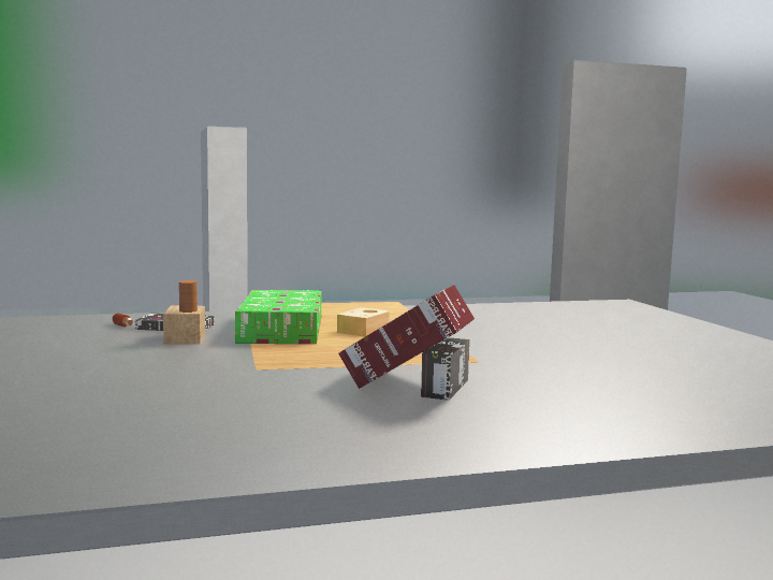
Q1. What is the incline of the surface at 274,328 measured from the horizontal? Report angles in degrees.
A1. ~90 deg

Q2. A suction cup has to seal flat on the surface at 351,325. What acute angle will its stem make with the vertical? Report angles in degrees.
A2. ~90 deg

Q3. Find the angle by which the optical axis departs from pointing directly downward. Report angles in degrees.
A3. ~81 deg

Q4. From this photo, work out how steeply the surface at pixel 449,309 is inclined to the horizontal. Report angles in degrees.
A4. ~57 deg

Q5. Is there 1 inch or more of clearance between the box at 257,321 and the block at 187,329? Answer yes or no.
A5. yes

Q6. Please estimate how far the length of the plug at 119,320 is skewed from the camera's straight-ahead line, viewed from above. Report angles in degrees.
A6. ~48 deg

